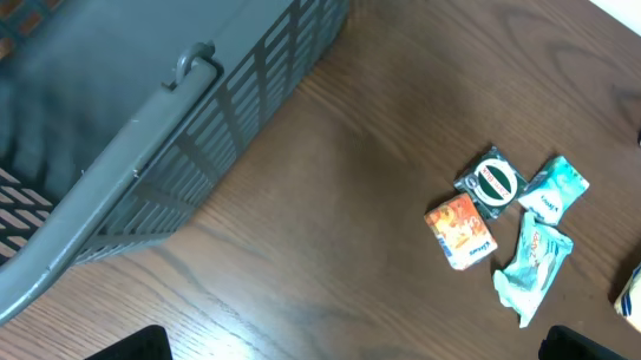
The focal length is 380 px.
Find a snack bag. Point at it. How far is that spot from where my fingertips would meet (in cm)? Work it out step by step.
Where the fingertips would meet: at (348, 348), depth ≈ 9.5 cm
Snack bag: at (523, 281), depth ≈ 44.1 cm
Forward = object depth - fingertip depth = 44.1 - 9.5 = 34.6 cm
Right of the fingertips ≈ 19.9 cm
Down from the fingertips ≈ 4.5 cm
Straight-line distance = √(forward² + right² + down²) = √(34.6² + 19.9² + 4.5²) = 40.2 cm
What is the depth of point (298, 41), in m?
0.288
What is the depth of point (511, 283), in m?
0.443
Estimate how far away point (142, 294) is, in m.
0.401
